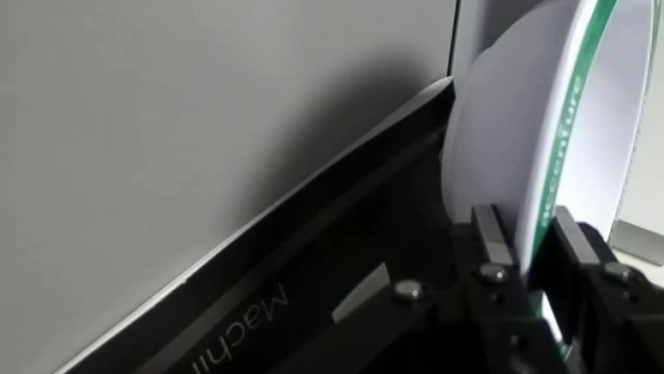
Q1. In terms of depth, which comes first from the camera: point (4, 221) or point (401, 309)?
A1. Between point (4, 221) and point (401, 309), the lens is nearest to point (401, 309).

Q2. Identify whichever of point (204, 63) and point (32, 55) lies farther from the camera.
A2. Of point (204, 63) and point (32, 55), the one farther from the camera is point (204, 63).

Q3. depth from camera for point (218, 266)
Answer in centimeters. Round it.
A3. From the viewpoint of this photo, point (218, 266) is 19 centimeters away.

Q4. Of the two, point (105, 156) and point (655, 220), which is closest to the camera?
A4. The nearer to the camera, of point (105, 156) and point (655, 220), is point (105, 156).

Q5. Point (105, 156) from point (218, 266), distance? Answer in centimeters. Round it.
A5. The distance separating point (105, 156) and point (218, 266) is roughly 6 centimeters.

